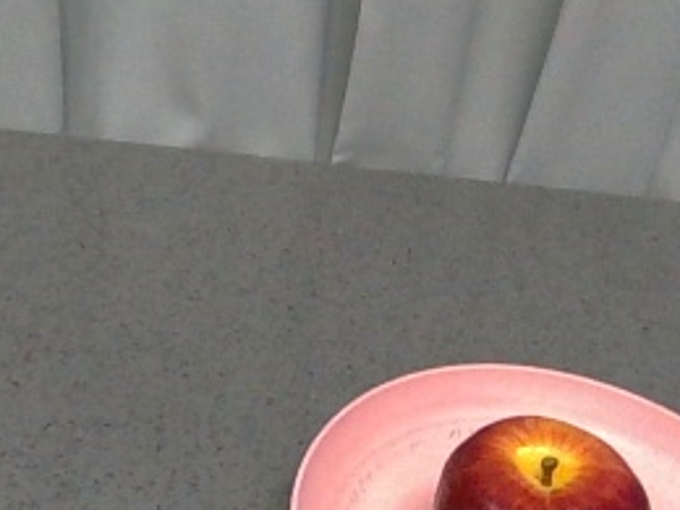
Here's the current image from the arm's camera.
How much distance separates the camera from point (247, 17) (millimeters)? 715 millimeters.
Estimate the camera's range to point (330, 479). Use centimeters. 47.5 centimeters.
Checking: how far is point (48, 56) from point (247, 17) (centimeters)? 15.0 centimeters.
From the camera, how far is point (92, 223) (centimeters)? 67.4 centimeters.
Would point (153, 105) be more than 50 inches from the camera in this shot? No.
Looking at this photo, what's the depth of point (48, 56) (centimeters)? 73.9 centimeters.
